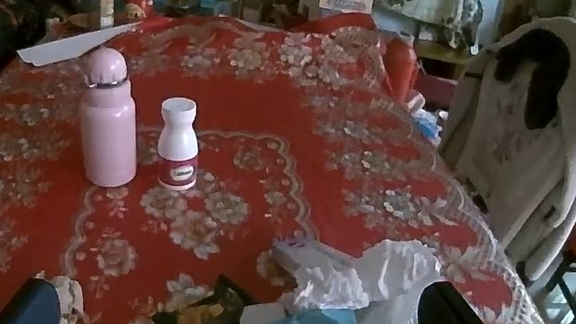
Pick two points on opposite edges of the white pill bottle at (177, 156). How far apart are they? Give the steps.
Actual size ~ 11.5 cm
Endpoints: (177, 97), (177, 190)
Size in pixels = 190 - 97 = 93 px
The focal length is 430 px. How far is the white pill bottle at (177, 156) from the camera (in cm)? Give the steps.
Depth = focal length * actual size / size in pixels = 430 * 11.5 / 93 = 53.2 cm
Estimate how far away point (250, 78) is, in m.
0.867
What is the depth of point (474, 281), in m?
0.443
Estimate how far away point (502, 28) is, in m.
2.927
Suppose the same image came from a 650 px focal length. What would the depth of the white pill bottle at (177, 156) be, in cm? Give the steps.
Depth = focal length * actual size / size in pixels = 650 * 11.5 / 93 = 80.4 cm
